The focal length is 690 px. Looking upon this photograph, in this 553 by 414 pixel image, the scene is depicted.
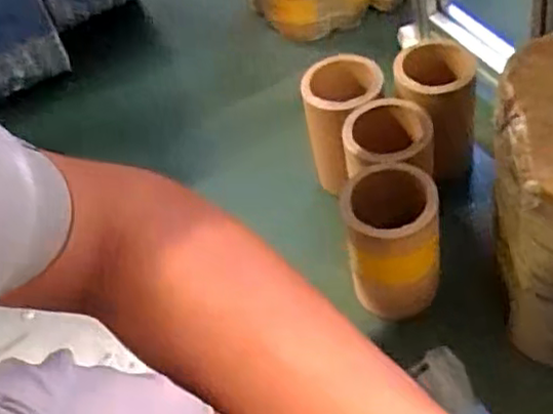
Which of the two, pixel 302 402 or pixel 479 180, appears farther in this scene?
pixel 479 180

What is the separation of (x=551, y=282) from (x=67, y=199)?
1.378 feet

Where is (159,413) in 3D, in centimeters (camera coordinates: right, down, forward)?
(-4.9, 8.9, 30.3)

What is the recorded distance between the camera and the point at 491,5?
115.0cm

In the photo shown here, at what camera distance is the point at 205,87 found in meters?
1.269

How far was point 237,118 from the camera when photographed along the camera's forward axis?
1252mm

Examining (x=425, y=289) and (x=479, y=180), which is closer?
(x=425, y=289)

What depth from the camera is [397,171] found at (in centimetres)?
68.0

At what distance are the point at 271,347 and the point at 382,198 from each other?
1.184ft

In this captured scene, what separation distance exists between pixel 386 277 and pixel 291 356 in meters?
0.385

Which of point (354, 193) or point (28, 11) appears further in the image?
point (28, 11)

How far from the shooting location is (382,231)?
2.100 ft

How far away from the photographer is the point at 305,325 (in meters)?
0.332

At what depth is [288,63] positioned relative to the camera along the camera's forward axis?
1.114m

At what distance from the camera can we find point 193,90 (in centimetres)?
127.5

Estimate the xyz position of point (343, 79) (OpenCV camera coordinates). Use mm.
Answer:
(81, -152, 813)

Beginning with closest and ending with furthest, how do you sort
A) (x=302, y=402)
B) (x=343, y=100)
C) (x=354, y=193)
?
(x=302, y=402) < (x=354, y=193) < (x=343, y=100)

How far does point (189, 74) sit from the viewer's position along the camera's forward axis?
4.149 ft

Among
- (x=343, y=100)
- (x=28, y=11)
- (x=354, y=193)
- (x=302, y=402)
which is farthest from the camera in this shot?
(x=28, y=11)

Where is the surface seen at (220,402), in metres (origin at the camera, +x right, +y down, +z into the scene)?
(-0.027, 0.098, 0.348)

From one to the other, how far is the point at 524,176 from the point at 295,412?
0.294 m

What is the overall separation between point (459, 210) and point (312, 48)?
15.22 inches

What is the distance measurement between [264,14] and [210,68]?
0.162m
